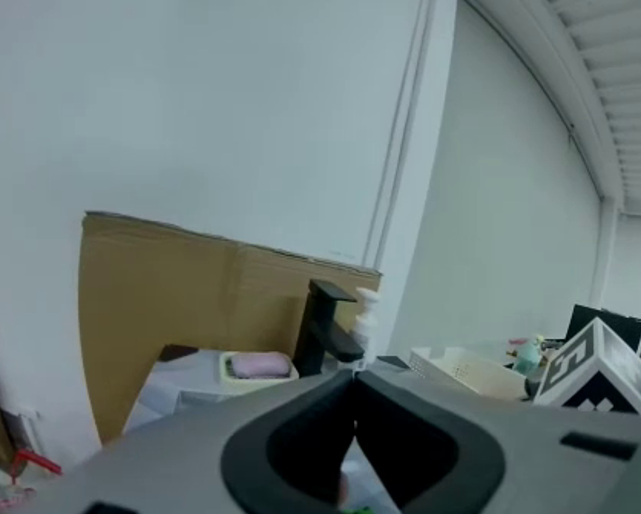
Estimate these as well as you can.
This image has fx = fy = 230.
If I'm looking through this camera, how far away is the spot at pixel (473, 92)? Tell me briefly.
It's roughly 81.3 cm from the lens.
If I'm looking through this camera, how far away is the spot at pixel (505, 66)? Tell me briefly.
It's roughly 88.2 cm from the lens.
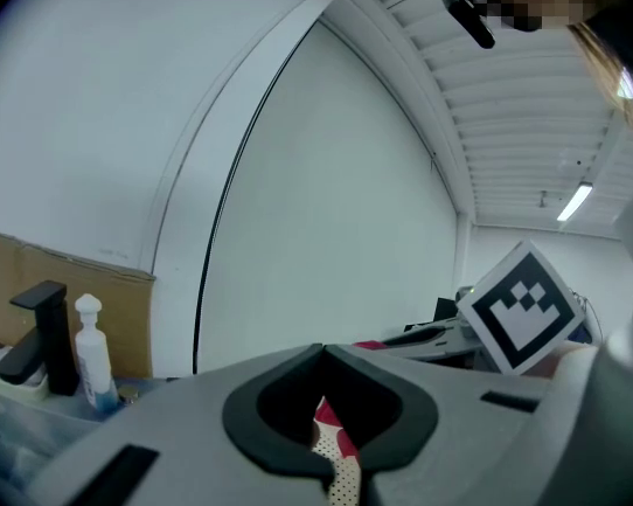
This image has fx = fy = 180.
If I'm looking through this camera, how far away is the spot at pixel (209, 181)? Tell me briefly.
It's roughly 31.8 cm from the lens.
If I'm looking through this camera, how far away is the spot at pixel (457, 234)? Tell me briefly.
It's roughly 298.8 cm from the lens.
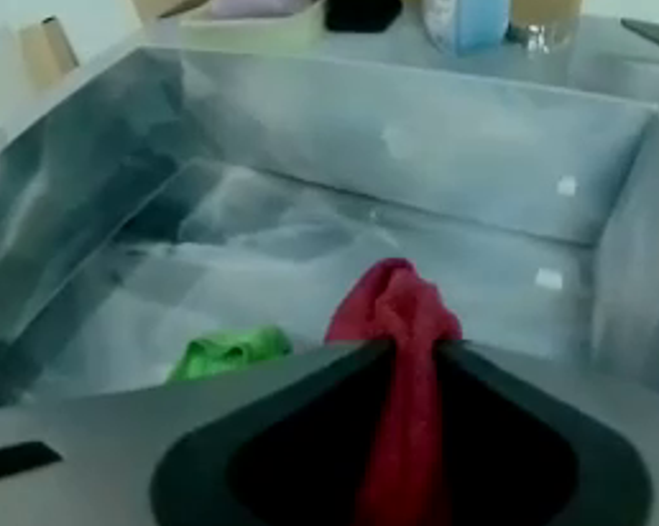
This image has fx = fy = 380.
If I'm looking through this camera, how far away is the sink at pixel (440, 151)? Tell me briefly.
It's roughly 24.1 cm from the lens.
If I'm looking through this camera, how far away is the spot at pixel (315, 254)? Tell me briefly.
It's roughly 30.9 cm from the lens.
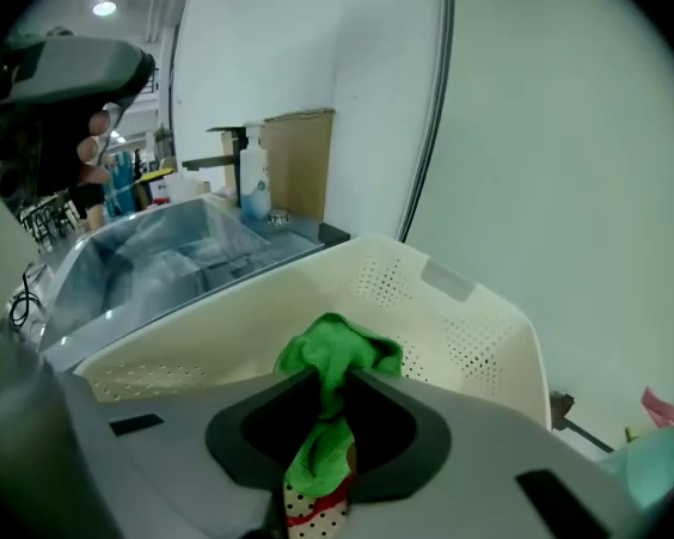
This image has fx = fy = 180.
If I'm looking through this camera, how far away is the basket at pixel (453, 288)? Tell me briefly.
It's roughly 22.3 cm from the lens.
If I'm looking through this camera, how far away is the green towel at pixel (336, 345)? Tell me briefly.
It's roughly 10.6 cm from the lens.
